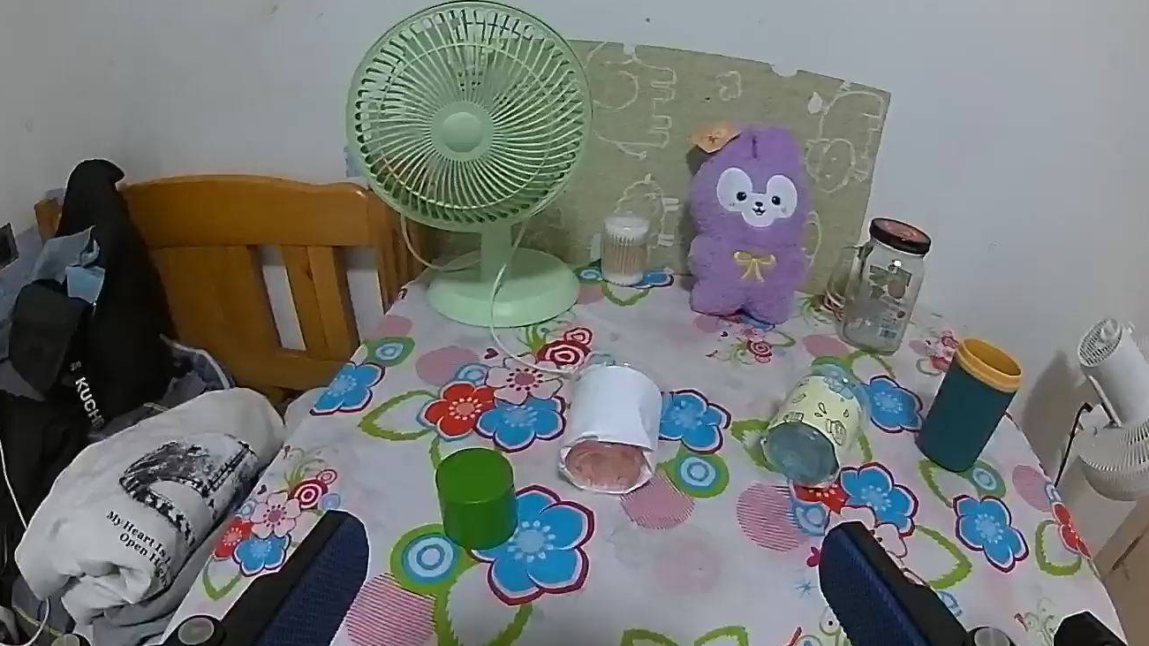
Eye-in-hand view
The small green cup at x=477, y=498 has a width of 48 mm.
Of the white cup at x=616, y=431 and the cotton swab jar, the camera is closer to the white cup.
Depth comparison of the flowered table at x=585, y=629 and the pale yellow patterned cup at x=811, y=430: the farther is the pale yellow patterned cup.
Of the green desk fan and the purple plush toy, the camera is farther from the purple plush toy.
